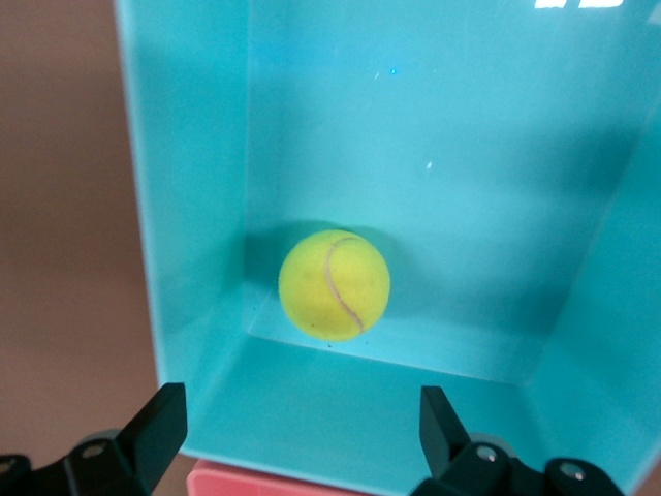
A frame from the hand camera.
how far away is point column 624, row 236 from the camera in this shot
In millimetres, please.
212 mm
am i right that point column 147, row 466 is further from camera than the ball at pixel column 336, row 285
nope
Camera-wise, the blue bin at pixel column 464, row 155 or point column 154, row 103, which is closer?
point column 154, row 103
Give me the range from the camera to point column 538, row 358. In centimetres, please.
27.1 cm
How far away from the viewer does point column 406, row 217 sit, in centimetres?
24.3 cm
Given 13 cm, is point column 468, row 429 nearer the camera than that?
nope
